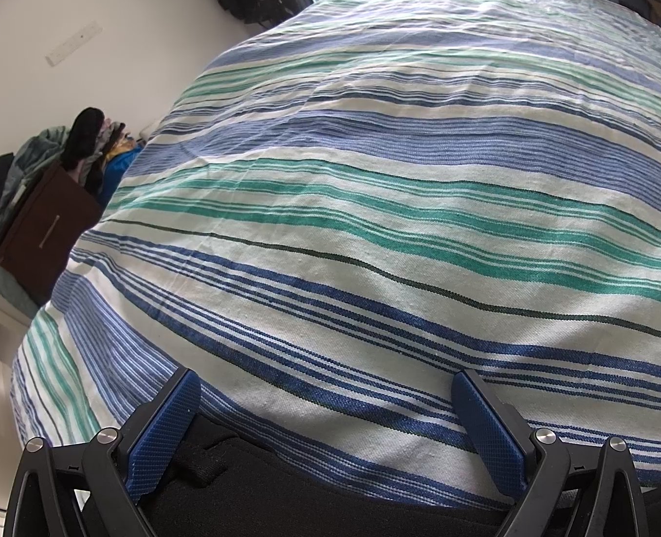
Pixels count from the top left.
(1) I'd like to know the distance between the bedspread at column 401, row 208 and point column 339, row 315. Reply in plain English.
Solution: Straight-line distance, the bedspread at column 401, row 208 to point column 339, row 315: 5.8 cm.
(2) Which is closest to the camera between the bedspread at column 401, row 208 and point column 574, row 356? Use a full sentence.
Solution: When the bedspread at column 401, row 208 and point column 574, row 356 are compared by distance to the camera, the closer is point column 574, row 356.
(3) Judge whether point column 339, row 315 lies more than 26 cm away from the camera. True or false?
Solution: false
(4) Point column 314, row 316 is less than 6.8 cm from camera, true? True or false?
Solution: false
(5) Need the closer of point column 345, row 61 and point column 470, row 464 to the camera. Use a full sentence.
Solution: Between point column 345, row 61 and point column 470, row 464, the lens is nearest to point column 470, row 464.
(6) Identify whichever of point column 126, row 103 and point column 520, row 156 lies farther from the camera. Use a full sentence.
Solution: For point column 126, row 103 versus point column 520, row 156, the deeper object is point column 126, row 103.
